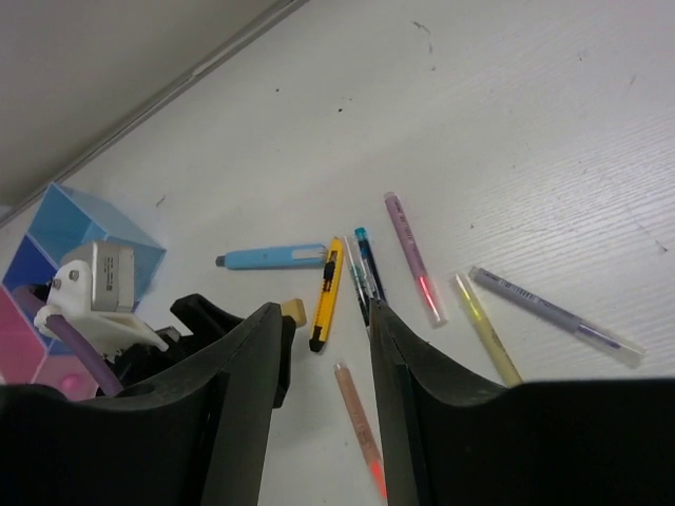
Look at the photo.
Depth check: which is nearer the camera, the spot at <314, 225> or the spot at <658, 175>?
spot at <658, 175>
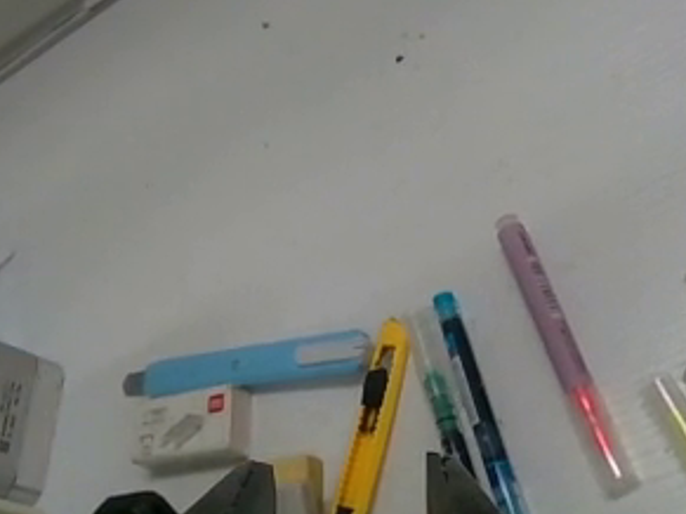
Depth check: which is nearer the camera, the spot at <319, 491> or the spot at <5, 88>?
spot at <319, 491>
